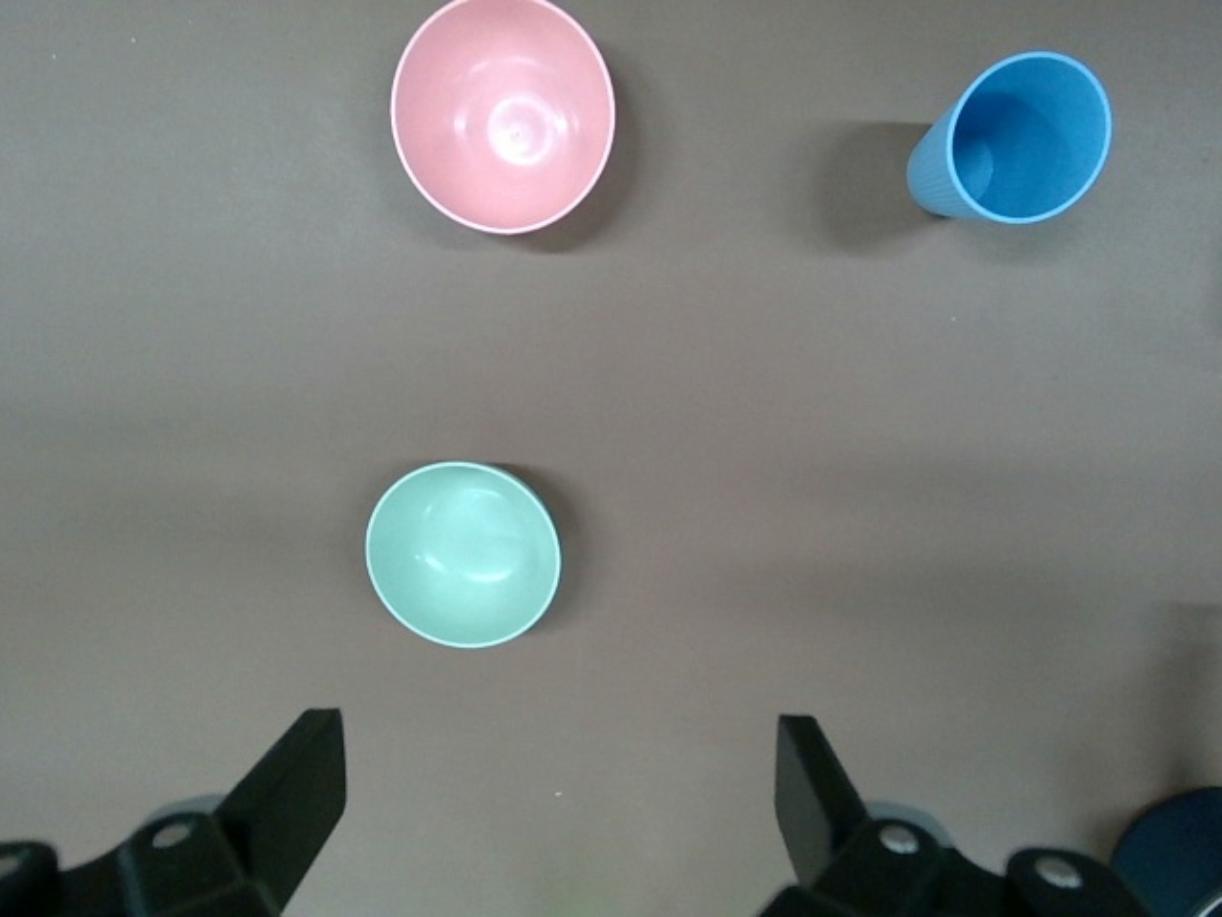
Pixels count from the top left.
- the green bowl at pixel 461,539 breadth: 14 cm
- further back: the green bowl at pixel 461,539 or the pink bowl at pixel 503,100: The green bowl
